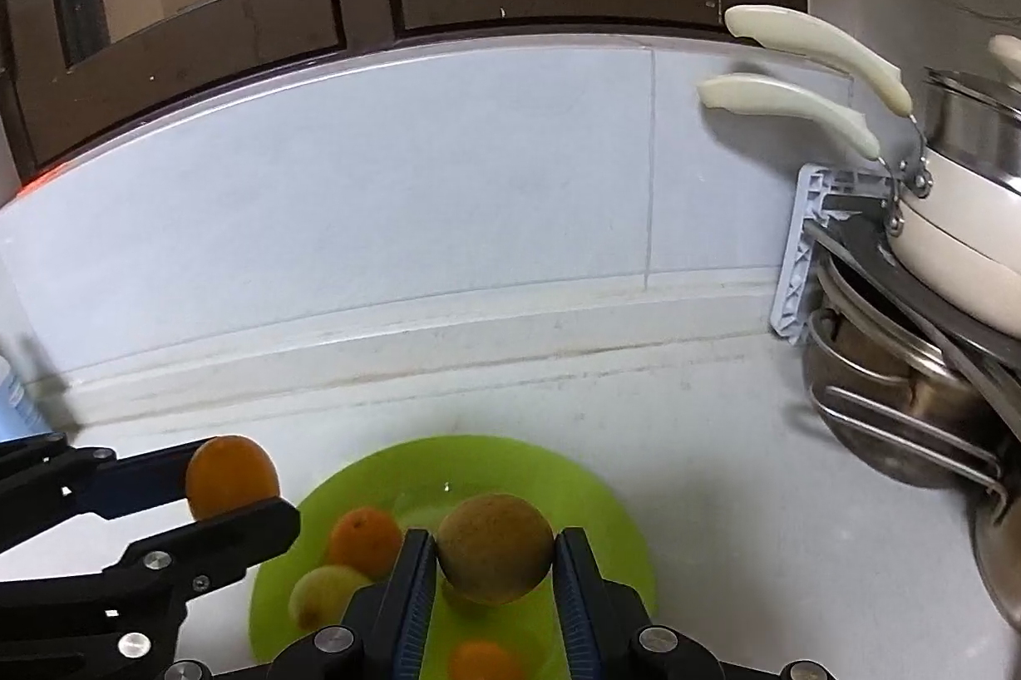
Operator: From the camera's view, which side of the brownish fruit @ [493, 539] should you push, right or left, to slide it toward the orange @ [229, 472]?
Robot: right
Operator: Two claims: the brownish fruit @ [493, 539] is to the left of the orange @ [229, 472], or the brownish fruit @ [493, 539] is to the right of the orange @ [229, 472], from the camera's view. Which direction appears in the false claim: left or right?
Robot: left
